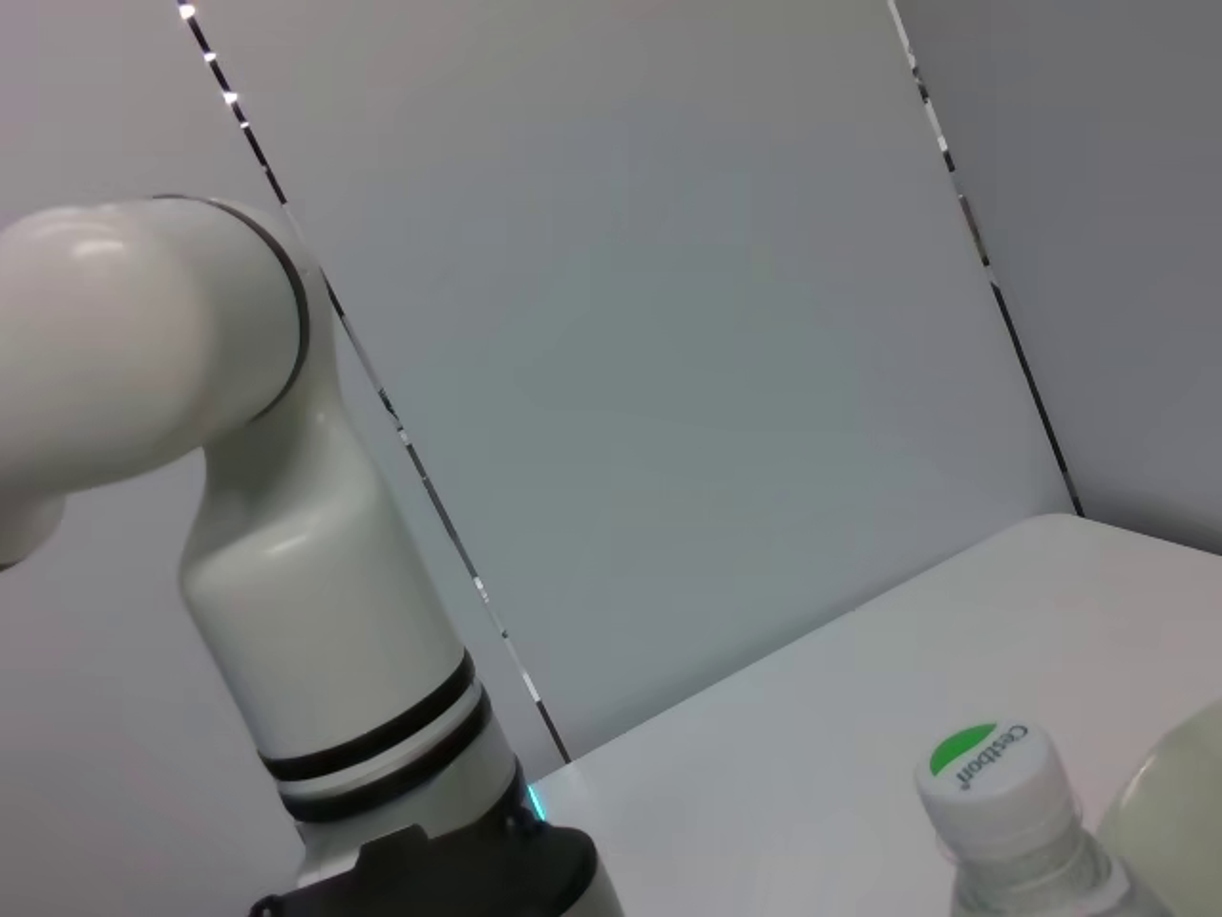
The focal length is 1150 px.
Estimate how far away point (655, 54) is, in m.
0.732
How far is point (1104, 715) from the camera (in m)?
0.571
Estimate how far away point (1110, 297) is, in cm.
68.0
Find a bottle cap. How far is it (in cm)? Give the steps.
Pixel: (995, 791)
Opposite edges: (930, 817), (1060, 765)
Size in pixels = sqrt((1060 - 930)^2 + (817 - 765)^2) = 140 px
Physical size ≈ 3.0 cm
Depth = focal length * physical size / size in pixels = 1150 * 3.0 / 140 = 24.6 cm
